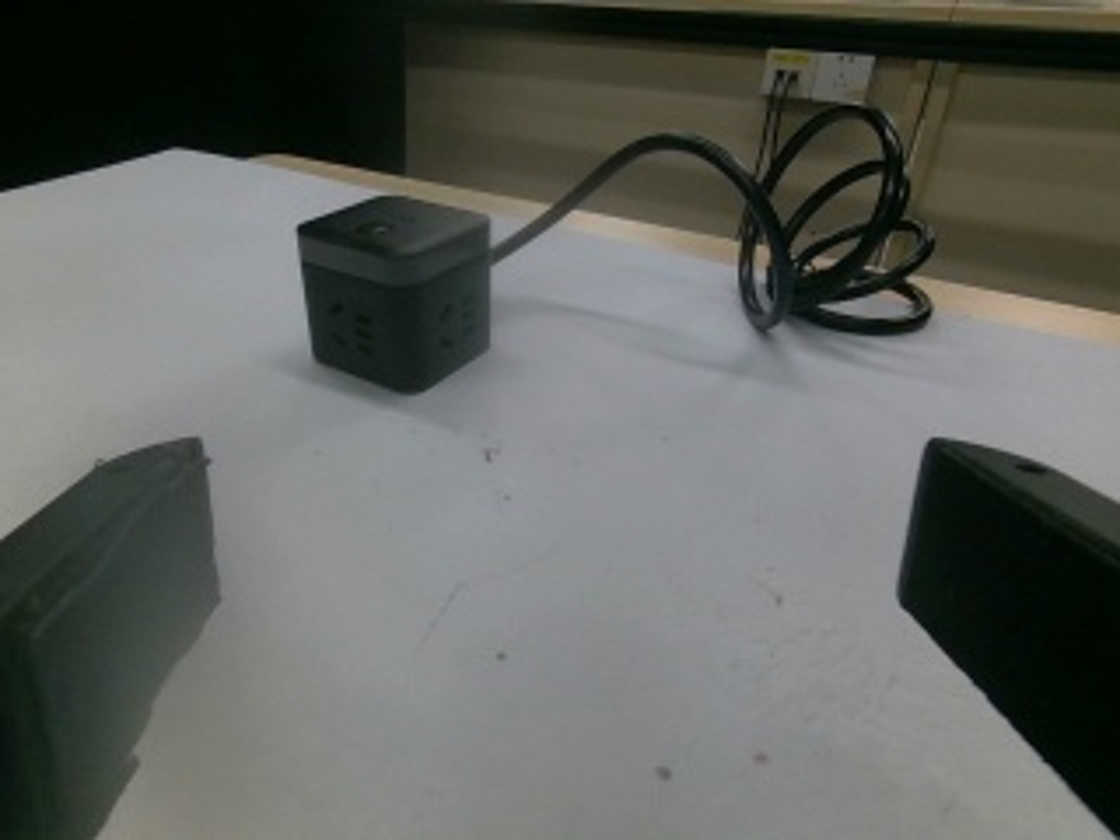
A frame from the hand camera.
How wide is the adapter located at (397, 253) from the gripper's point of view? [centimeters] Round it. Around 7 cm.
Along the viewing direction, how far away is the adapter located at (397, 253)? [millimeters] Around 270 mm.
